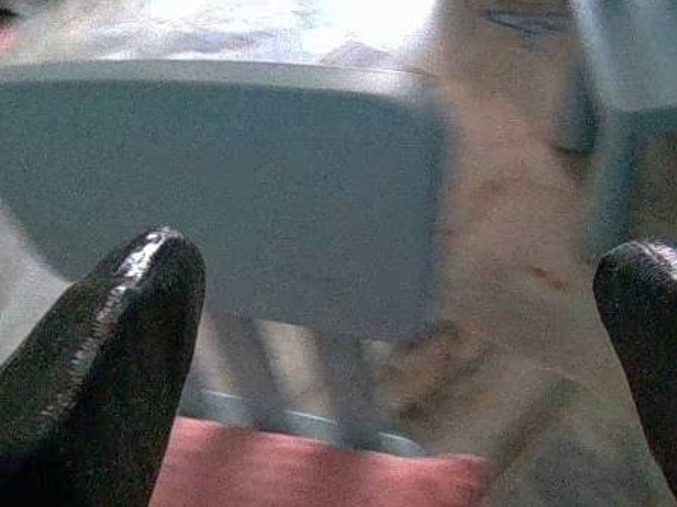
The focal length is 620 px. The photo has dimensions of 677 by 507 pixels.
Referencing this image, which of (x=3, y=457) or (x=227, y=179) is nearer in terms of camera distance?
(x=3, y=457)

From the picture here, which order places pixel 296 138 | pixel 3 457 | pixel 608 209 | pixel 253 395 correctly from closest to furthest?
pixel 3 457 → pixel 296 138 → pixel 253 395 → pixel 608 209

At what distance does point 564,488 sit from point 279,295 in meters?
0.579

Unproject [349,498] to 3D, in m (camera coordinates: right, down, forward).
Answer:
(0.008, 0.179, 0.454)

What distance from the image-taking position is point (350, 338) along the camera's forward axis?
440mm

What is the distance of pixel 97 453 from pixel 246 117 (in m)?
0.276

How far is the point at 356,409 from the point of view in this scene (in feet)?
1.603

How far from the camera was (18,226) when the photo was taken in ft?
1.621

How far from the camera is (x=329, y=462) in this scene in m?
0.480

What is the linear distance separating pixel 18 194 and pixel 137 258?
1.419 feet

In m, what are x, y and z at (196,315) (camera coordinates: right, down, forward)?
(-0.023, 0.010, 0.100)

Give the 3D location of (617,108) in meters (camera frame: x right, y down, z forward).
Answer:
(0.361, -0.187, 0.773)

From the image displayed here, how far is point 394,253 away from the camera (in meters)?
0.353

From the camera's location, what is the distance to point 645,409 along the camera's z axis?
9.1 cm

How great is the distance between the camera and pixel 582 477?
807 mm

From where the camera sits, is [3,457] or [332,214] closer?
[3,457]

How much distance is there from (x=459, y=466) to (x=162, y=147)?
1.008 feet

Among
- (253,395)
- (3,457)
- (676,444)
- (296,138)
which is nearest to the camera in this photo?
(3,457)

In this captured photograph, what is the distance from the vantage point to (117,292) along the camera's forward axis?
3.00 inches

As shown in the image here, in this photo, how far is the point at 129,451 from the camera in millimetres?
75

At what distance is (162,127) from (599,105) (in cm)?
66.1

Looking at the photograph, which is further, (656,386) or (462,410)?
(462,410)

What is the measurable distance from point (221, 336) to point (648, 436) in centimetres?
43.9
